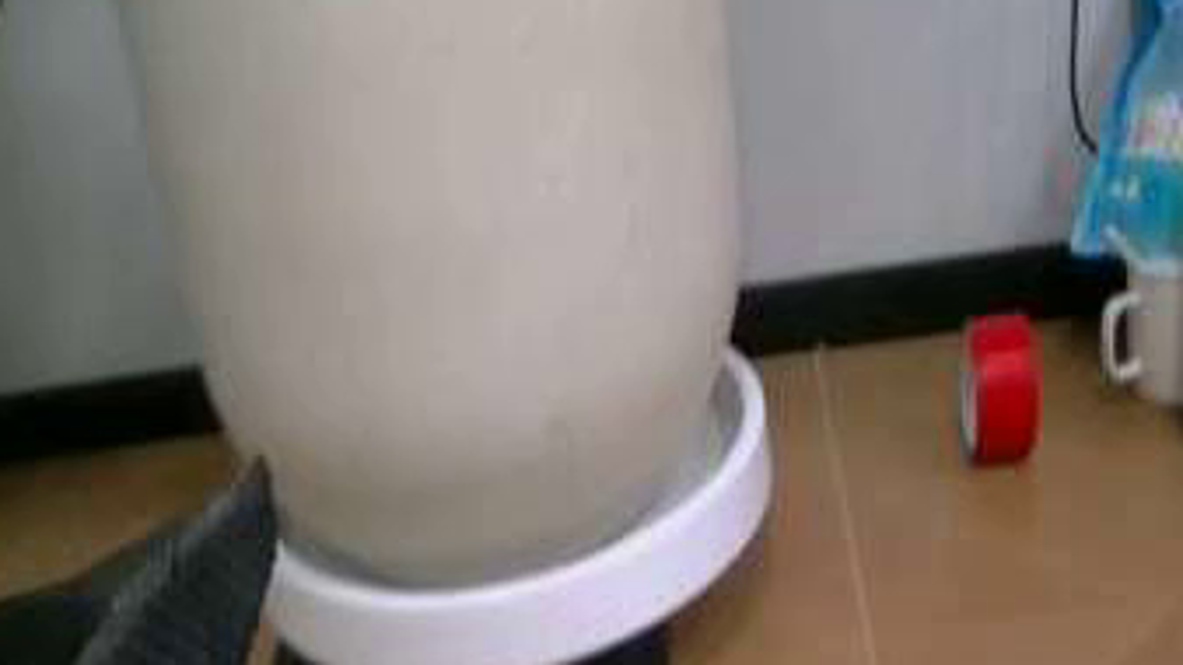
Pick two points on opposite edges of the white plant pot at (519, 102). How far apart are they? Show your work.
Real size ≈ 35.4 cm
Opposite edges: (149, 124), (726, 90)
Size in the image = √((726 - 149)² + (124 - 90)²) = 578 px
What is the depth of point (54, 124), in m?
1.187
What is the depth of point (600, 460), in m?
0.710
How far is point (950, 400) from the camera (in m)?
1.079
